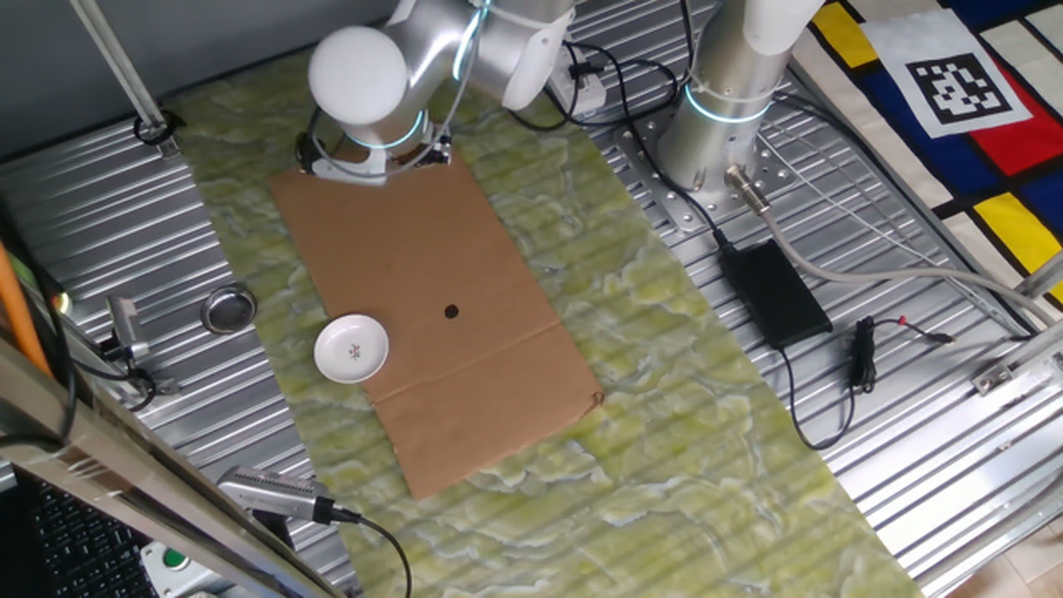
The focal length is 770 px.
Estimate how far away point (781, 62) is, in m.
1.01
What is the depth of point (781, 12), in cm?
91.0
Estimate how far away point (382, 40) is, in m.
0.74
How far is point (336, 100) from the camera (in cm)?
73.6
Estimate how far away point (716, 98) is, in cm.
106.7
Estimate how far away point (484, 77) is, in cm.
80.7
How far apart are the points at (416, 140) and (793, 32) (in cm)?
49.1
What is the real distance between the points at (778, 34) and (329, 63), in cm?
55.3
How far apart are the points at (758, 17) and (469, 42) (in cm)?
36.3
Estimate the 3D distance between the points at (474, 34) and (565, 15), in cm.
9.6
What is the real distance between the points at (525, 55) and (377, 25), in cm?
15.2
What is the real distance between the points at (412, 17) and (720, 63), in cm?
44.3
